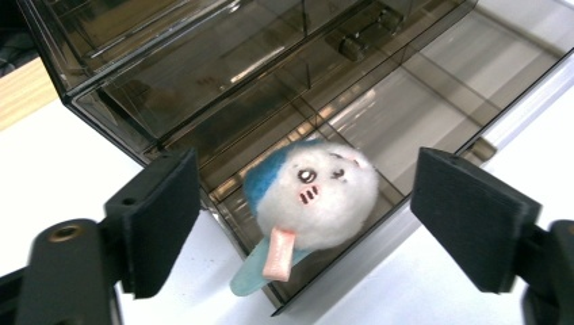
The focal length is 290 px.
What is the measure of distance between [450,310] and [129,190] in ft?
0.468

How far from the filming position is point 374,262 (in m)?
0.146

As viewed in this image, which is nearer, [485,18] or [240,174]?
[240,174]

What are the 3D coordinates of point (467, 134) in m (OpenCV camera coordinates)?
(0.104, -0.016, 0.168)

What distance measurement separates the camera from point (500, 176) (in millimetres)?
157

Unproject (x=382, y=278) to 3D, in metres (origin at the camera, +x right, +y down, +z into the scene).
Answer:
(0.046, 0.056, 0.143)

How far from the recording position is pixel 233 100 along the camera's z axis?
0.117 m

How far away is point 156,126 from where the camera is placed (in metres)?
0.101

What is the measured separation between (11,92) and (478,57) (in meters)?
0.377

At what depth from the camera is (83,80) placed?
0.250 ft

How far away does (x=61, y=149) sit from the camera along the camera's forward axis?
0.202 meters

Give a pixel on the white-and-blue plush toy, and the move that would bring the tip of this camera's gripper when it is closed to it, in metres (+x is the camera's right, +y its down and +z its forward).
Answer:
(312,194), offset (0.000, 0.005, 0.005)

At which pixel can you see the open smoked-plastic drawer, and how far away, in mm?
[433, 95], 182 mm

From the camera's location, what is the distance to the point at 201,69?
0.096 m

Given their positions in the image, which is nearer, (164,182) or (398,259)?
(164,182)

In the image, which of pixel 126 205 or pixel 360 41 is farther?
pixel 360 41

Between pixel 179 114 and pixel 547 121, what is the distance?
19.8 centimetres

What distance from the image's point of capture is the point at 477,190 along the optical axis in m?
0.073

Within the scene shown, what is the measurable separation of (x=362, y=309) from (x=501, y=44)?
19.0cm
